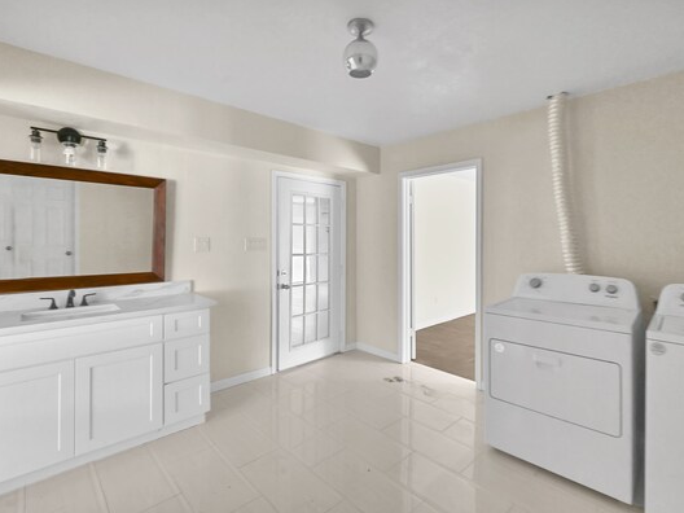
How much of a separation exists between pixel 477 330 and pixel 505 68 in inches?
82.8

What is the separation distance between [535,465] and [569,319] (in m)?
0.90

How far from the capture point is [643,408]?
1826 mm

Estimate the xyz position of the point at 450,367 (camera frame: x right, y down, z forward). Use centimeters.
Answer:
(113, 115, 368)

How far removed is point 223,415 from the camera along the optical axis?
268 centimetres

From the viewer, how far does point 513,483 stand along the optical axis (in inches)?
75.7

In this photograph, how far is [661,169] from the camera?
221 cm

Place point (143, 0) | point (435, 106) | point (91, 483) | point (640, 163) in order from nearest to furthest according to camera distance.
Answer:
1. point (143, 0)
2. point (91, 483)
3. point (640, 163)
4. point (435, 106)

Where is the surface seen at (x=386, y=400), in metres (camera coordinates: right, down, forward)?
(0.37, 1.19, 2.91)

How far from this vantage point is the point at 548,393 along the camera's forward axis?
1962 mm

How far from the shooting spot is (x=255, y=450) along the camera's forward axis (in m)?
2.23

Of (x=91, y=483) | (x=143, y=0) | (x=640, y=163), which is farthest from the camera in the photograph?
(x=640, y=163)

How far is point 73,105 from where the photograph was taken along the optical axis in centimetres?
210

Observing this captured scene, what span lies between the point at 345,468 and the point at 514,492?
92 cm

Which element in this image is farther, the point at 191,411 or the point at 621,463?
the point at 191,411

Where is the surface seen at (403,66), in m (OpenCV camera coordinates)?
(0.37, -1.13, 2.12)

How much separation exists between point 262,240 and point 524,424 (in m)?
2.51

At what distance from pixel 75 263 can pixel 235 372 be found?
1.53 metres

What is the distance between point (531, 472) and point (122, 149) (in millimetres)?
3393

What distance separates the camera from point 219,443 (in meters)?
2.30

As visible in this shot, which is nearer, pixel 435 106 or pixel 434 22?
pixel 434 22

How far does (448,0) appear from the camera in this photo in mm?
1547

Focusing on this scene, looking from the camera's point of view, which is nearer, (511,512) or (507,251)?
(511,512)
